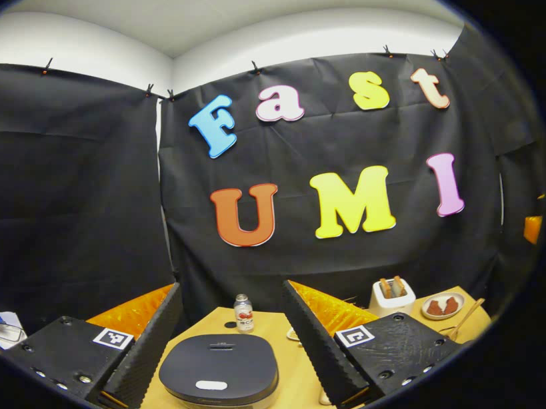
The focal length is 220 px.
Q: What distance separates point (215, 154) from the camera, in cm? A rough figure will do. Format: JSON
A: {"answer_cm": 98}
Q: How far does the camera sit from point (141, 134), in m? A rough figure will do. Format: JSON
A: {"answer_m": 0.89}
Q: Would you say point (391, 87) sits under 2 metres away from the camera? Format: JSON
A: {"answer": true}
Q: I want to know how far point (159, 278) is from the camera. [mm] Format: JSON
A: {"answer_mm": 903}
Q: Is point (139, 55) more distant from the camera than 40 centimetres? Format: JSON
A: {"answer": true}
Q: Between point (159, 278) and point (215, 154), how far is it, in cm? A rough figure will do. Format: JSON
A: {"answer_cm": 78}
